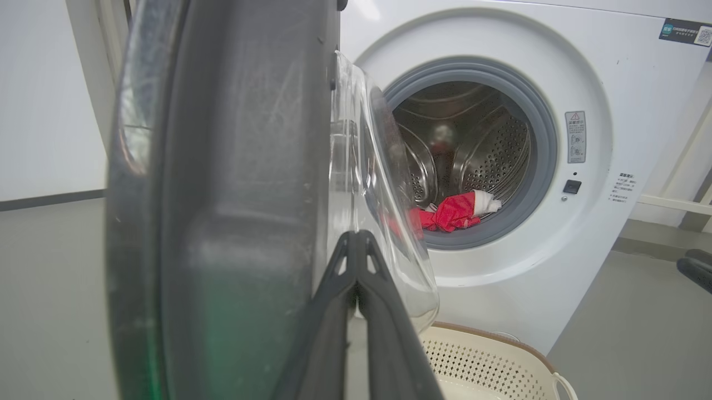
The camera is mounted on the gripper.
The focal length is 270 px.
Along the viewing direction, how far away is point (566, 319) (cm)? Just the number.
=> 53.1
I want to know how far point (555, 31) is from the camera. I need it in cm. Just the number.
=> 35.1
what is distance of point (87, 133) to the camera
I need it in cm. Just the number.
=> 122.4
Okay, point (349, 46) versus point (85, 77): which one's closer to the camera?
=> point (349, 46)
